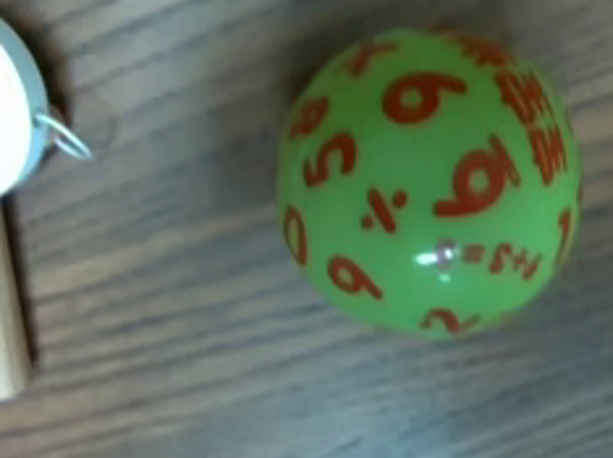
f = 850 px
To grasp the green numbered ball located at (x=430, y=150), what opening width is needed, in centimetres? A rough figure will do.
About 6 cm
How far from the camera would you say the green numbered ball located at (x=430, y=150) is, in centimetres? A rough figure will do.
About 15 cm
